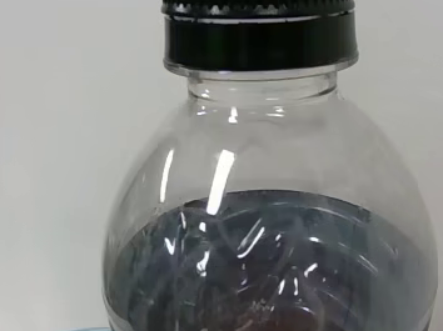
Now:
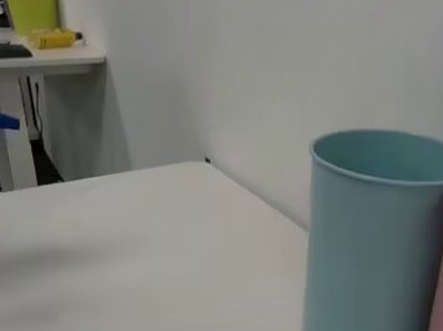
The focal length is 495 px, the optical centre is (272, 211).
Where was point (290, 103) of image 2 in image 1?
[10, 256]
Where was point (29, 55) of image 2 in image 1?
out of view
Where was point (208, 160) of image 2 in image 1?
out of view
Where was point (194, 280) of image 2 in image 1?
out of view
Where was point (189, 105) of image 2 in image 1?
out of view
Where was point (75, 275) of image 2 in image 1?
out of view
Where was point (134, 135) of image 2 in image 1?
out of view
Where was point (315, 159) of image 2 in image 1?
out of view
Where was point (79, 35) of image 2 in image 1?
out of view
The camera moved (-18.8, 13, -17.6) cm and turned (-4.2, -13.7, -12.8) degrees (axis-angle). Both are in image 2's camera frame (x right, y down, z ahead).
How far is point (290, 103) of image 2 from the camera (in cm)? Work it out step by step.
Match in image 1: (10, 256)
Lens distortion: small
Corrected for the turn = (10, 256) rotated by (4.2, 13.7, 12.8) degrees = (147, 176)
Disparity in x = 147 - 290 = -143 px
Pixels from centre = 147 - 272 = -125 px
Depth = (focal length * move right - pixels from centre * move ahead) / disparity = (495 * (-18.8) - (-125) * (-17.6)) / (-143) = (-9306 - 2200) / (-143) = -11506 / (-143) = 80.5 cm
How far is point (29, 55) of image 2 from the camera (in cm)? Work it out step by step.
Match in image 1: out of view, so can't triangulate
Estimated depth: about 157.5 cm
